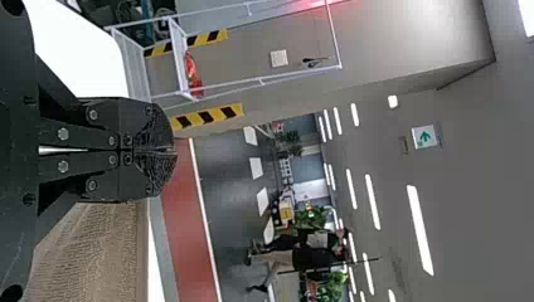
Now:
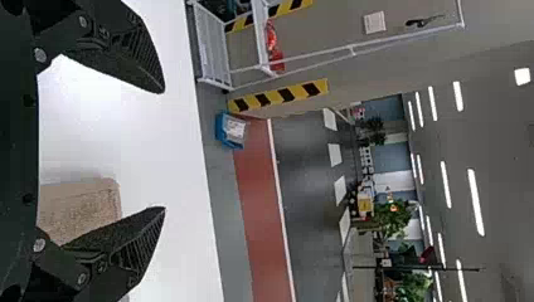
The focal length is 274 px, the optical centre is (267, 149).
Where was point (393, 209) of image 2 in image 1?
[311, 215]
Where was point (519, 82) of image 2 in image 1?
[391, 106]
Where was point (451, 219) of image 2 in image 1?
[357, 219]
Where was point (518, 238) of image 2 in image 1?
[400, 228]
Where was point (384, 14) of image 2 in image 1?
[286, 52]
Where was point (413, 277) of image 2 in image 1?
[332, 275]
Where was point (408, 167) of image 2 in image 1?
[323, 176]
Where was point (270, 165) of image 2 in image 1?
[193, 182]
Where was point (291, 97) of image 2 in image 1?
[211, 119]
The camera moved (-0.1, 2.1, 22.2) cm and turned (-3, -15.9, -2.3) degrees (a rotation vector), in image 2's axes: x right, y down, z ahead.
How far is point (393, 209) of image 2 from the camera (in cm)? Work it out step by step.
Same point in image 1: (311, 215)
Lens distortion: small
Corrected for the turn = (311, 215) rotated by (3, 15.9, 2.3) degrees = (391, 208)
Disparity in x = 391 − 393 = -2 px, too small to triangulate
Estimated depth ≈ 818.4 cm
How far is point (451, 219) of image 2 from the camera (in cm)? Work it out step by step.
Same point in image 1: (357, 219)
Lens distortion: small
Corrected for the turn = (357, 219) rotated by (3, 15.9, 2.3) degrees = (447, 218)
Disparity in x = 447 − 451 = -4 px, too small to triangulate
Estimated depth ≈ 726.3 cm
